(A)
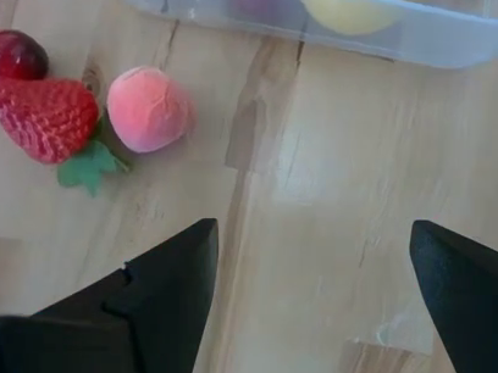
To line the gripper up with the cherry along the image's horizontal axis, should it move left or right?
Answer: left
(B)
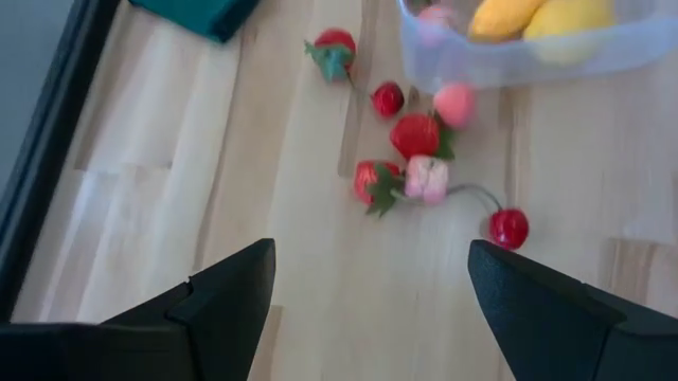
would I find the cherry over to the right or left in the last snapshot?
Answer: right
